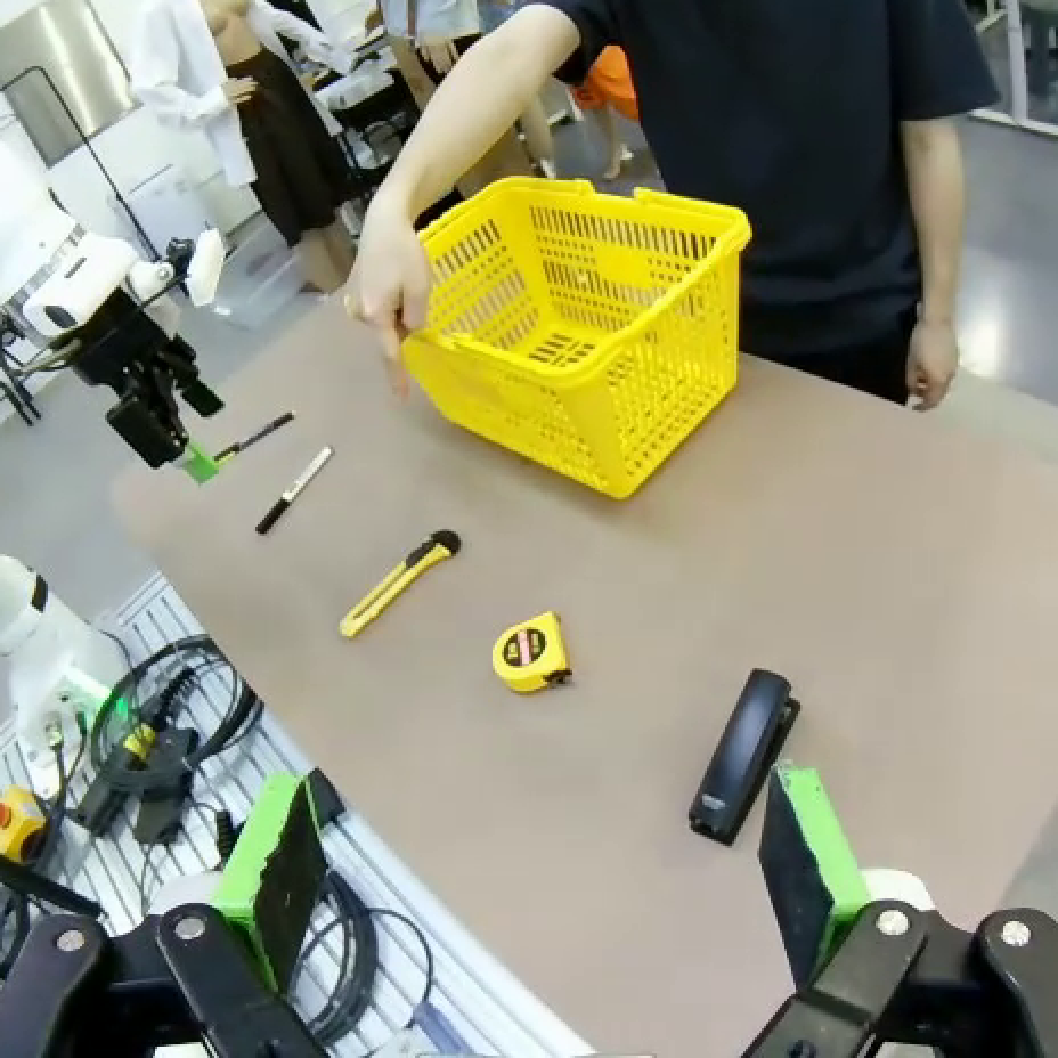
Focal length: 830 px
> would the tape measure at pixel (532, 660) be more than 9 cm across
no
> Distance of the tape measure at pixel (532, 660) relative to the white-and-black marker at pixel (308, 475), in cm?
43.3 cm
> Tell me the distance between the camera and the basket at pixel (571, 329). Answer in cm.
96.5 cm
